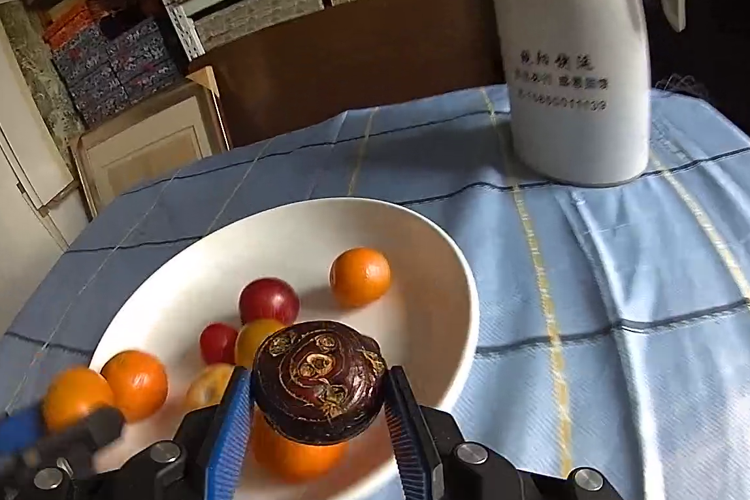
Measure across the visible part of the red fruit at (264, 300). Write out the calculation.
Actual size ≈ 3.7 cm
Edge pixels: (239, 299), (299, 302)
Size in the image = sqrt((299 - 239)^2 + (302 - 299)^2) = 60 px
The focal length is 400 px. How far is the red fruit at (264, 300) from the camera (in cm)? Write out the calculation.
Distance from the camera = focal length * actual size / size in the image = 400 * 3.7 / 60 = 24.7 cm
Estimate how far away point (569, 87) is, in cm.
23.8
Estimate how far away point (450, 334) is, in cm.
19.2
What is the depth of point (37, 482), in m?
0.061
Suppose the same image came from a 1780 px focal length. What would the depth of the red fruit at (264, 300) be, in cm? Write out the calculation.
Distance from the camera = focal length * actual size / size in the image = 1780 * 3.7 / 60 = 109.8 cm
